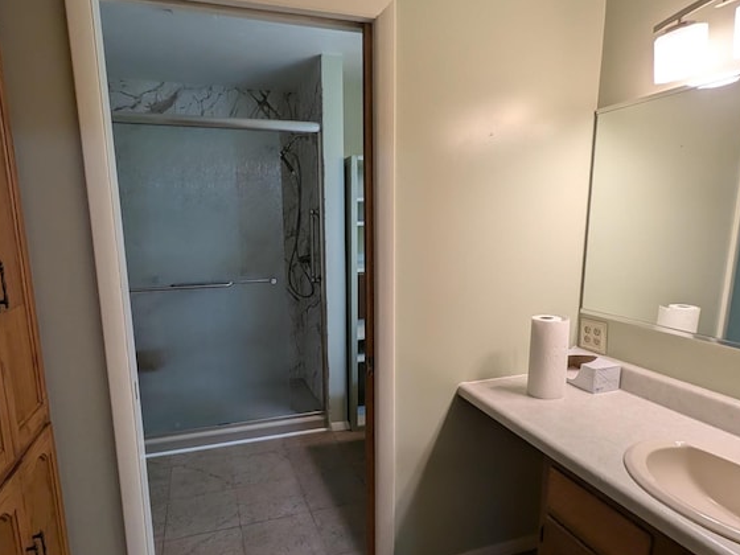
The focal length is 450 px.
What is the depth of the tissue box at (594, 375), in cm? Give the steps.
Endpoints: (568, 376), (620, 376)
True span ~ 18.0 cm
Apparent span = 620 - 568 = 52 px
Depth = focal length * true span / apparent span = 450 * 18.0 / 52 = 155.8 cm
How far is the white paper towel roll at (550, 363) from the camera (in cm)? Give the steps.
Endpoints: (550, 315), (545, 399)
True span ~ 28.0 cm
Apparent span = sqrt((550 - 545)**2 + (399 - 315)**2) = 84 px
Depth = focal length * true span / apparent span = 450 * 28.0 / 84 = 150.0 cm
